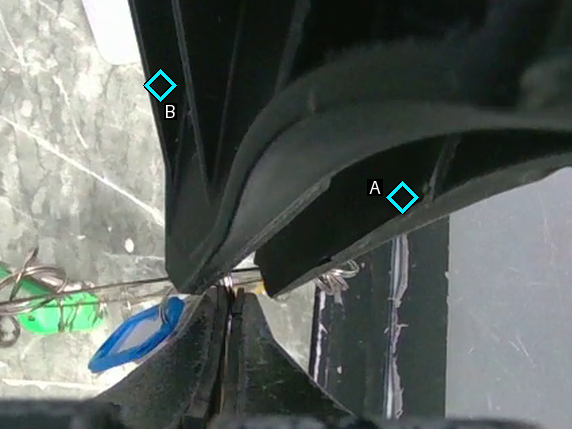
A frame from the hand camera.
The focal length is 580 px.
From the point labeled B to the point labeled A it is 5.4 cm.
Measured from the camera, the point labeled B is 12.0 cm away.
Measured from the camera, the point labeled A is 10.9 cm away.
